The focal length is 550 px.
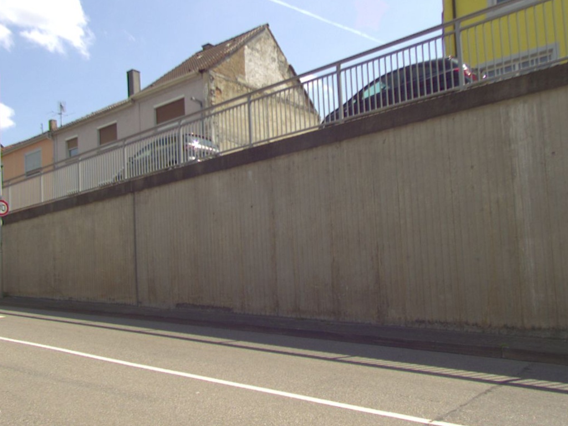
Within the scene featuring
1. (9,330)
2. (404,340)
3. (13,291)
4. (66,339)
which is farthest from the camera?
(13,291)

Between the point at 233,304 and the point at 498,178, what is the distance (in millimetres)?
6356

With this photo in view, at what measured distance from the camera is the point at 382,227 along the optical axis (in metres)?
10.5

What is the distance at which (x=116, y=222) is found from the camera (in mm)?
15757

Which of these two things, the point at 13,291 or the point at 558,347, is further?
the point at 13,291

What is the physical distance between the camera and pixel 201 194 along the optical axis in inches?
535

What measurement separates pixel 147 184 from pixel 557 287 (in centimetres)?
1015

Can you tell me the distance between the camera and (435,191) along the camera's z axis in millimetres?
9916

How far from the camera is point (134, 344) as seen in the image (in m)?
9.83

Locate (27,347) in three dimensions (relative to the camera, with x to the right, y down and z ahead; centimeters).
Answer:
(-464, 237, 963)

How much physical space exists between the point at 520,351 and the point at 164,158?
32.5 feet

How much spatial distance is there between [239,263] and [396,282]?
13.0 feet

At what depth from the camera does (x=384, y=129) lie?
413 inches

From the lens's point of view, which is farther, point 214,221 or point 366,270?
point 214,221

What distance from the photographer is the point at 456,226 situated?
9.61m

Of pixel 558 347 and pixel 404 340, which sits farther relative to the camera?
pixel 404 340

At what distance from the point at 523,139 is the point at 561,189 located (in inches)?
38.4

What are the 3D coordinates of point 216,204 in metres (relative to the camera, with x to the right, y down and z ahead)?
(-1.62, -0.19, 13.27)

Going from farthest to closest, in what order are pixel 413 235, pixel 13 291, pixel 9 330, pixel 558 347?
pixel 13 291
pixel 9 330
pixel 413 235
pixel 558 347

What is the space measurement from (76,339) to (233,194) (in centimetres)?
472

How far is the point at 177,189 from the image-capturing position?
1418 cm

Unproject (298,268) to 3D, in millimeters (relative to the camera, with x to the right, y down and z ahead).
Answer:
(300, 1134, 11607)

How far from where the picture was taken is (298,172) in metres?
11.8
